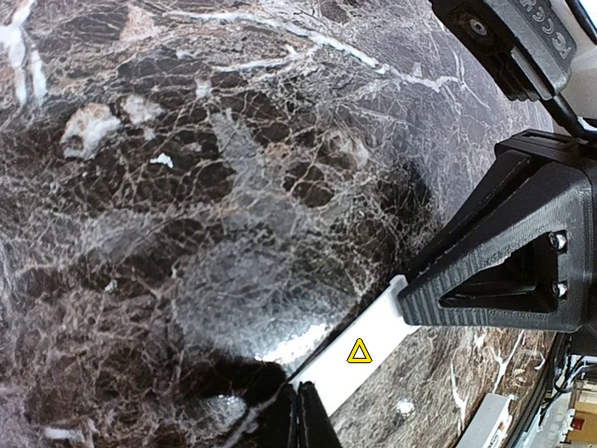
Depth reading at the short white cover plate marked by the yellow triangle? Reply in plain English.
About 11.1 centimetres from the camera.
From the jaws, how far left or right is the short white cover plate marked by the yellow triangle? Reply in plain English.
It's 2.3 centimetres to the right.
